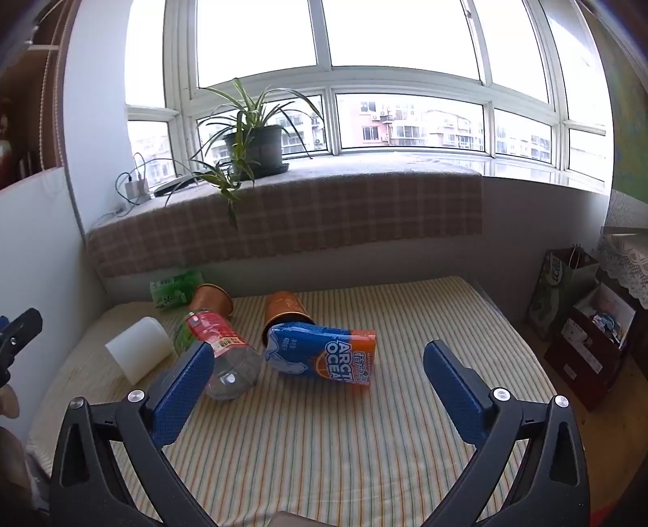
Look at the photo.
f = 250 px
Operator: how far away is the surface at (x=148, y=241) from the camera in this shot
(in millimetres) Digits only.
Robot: 437
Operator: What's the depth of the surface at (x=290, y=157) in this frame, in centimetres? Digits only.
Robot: 107.8
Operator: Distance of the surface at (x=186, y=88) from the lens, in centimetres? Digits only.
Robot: 82.9
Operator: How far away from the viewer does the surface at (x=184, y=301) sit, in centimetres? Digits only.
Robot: 43.5
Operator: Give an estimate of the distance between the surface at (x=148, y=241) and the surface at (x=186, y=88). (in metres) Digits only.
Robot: 0.936
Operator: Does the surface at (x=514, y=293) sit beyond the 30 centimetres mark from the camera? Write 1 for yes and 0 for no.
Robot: 1
